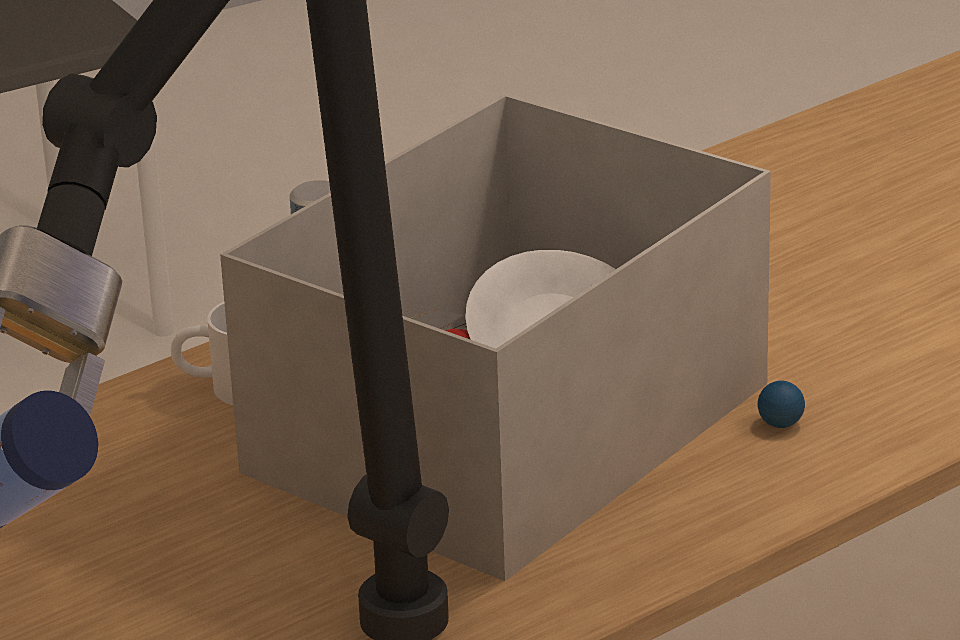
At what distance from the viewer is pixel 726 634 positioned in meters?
3.404

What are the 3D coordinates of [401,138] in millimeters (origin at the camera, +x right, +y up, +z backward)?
(-127, 294, -4649)

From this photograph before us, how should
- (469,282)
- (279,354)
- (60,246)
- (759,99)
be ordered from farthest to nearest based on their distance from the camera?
(759,99)
(469,282)
(279,354)
(60,246)

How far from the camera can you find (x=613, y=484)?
2494mm

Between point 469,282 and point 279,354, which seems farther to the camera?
point 469,282

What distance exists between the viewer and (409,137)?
465.2cm

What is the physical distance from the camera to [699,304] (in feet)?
8.291

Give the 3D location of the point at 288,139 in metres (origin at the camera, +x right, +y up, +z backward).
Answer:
(-0.311, 0.293, -4.661)

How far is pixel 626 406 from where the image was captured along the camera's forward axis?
2475 millimetres

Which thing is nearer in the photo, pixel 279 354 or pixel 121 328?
pixel 279 354

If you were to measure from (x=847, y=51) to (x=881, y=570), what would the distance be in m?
1.587

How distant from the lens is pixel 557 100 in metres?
4.759

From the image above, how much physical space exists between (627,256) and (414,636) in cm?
54.2

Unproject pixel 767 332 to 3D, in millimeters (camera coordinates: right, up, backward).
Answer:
(265, -12, -2641)

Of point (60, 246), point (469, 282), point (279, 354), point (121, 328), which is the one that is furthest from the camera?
point (121, 328)

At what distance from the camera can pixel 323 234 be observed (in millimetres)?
2557

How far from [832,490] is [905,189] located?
23.70 inches

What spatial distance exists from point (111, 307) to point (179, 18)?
21.0 centimetres

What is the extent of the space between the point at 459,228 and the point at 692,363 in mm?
300

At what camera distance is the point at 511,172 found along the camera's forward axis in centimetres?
275.9

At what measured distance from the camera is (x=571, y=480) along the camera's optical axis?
243.6 cm

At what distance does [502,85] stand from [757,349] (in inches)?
88.01

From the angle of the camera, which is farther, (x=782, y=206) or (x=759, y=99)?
(x=759, y=99)
